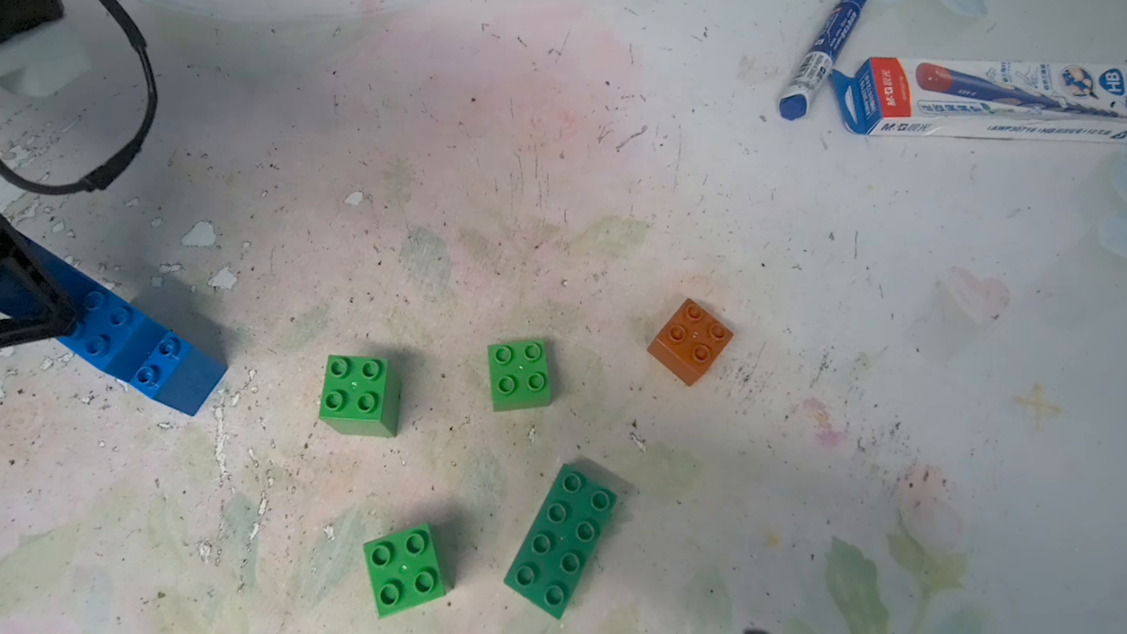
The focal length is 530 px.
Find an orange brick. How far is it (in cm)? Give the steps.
Pixel: (693, 337)
Edge pixels: (669, 368), (712, 316)
Apparent span = √((712 − 669)² + (368 − 316)²) = 67 px
Real span ≈ 3.5 cm
Depth = focal length × real span ÷ apparent span = 530 × 3.5 ÷ 67 = 27.7 cm
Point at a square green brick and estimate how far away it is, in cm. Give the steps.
Pixel: (404, 569)
Edge pixels: (371, 580), (438, 561)
Apparent span = √((438 − 371)² + (580 − 561)²) = 70 px
Real span ≈ 3.2 cm
Depth = focal length × real span ÷ apparent span = 530 × 3.2 ÷ 70 = 24.2 cm
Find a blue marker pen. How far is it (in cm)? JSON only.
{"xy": [828, 42], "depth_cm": 34.7}
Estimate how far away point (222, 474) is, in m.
0.29
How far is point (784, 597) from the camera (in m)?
0.27
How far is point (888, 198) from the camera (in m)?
0.34
